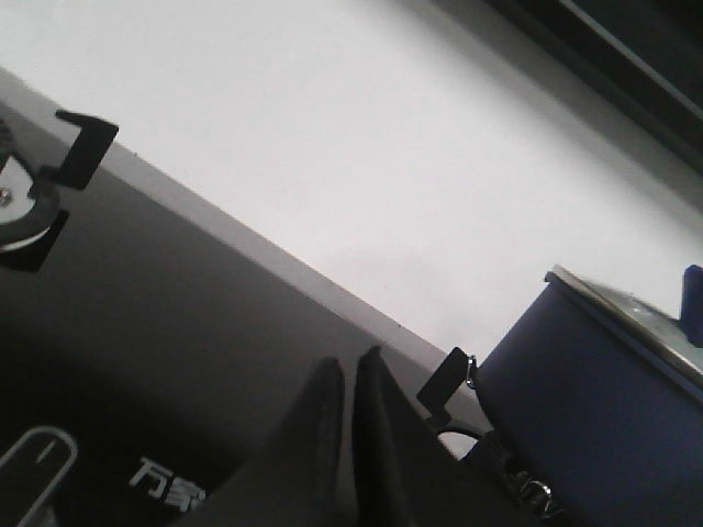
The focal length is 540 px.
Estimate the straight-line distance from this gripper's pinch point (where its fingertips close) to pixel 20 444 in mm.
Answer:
92

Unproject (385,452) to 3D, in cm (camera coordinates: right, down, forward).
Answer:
(0.5, 3.0, 7.8)

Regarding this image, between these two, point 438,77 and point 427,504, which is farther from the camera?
point 438,77

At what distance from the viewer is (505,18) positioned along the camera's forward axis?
48.4 cm

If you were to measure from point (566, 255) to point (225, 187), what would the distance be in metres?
0.36

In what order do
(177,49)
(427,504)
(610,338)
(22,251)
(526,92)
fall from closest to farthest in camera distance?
(427,504) < (610,338) < (22,251) < (177,49) < (526,92)

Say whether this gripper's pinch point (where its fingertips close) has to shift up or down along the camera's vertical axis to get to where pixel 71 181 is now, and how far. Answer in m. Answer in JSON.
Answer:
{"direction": "up", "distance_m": 0.070}

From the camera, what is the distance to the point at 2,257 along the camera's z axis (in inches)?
10.78

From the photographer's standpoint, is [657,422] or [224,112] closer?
[657,422]

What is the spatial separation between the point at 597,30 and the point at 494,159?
145 mm

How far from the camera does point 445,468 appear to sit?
0.07 metres

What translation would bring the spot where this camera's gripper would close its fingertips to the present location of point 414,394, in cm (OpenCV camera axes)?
(5.1, 9.1, 32.3)

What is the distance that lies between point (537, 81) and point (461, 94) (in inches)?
2.93

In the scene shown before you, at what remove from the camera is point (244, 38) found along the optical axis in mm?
501

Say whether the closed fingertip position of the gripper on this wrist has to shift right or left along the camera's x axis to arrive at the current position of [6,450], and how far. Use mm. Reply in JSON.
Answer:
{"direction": "left", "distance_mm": 117}

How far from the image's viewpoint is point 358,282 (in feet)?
1.89

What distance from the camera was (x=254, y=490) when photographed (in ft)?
0.22

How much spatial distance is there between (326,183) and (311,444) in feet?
1.55

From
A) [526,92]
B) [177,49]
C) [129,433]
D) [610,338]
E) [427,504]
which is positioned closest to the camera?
[427,504]

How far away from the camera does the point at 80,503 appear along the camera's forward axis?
0.19 meters

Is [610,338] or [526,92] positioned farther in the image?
[526,92]

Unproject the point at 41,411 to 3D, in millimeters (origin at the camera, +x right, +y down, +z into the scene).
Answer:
(-119, 65, 209)

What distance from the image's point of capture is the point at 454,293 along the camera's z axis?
584mm

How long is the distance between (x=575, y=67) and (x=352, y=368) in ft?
1.09

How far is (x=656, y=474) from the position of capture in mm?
242

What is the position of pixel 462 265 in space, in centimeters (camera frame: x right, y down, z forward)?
(11.8, 2.5, 57.5)

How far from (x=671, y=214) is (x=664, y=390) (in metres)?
0.40
